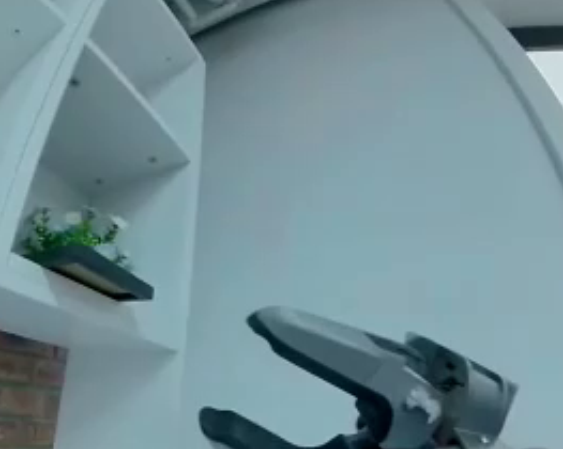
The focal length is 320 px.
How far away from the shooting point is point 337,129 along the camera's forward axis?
1017mm

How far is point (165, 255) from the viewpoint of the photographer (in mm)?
494

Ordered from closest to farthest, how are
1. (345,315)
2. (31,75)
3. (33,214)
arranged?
(31,75)
(33,214)
(345,315)

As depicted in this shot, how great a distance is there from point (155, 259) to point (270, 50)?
1.139 m

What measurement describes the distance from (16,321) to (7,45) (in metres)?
0.377

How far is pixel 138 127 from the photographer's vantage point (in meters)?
0.495

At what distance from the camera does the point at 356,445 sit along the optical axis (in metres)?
0.179

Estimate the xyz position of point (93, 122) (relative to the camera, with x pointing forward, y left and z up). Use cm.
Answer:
(46.7, 28.4, 18.0)

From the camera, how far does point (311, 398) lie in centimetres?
66.2

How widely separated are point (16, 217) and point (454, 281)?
79.3cm

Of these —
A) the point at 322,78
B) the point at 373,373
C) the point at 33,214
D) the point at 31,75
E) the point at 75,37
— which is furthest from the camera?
the point at 322,78

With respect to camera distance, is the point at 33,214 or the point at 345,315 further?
the point at 345,315

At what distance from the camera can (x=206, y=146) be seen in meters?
1.157

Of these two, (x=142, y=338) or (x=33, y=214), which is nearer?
(x=142, y=338)

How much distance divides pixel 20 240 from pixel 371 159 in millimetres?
852

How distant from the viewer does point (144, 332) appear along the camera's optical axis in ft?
1.156

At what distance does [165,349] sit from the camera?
16.09 inches

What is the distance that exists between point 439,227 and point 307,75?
69.3 centimetres

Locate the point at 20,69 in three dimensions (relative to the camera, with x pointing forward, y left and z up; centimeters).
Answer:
(33.5, 31.6, 23.3)

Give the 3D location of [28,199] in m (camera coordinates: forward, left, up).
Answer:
(0.459, 0.426, 0.068)

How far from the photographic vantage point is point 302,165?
3.232 feet

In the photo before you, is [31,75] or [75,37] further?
[75,37]

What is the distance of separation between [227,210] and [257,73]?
2.024 ft
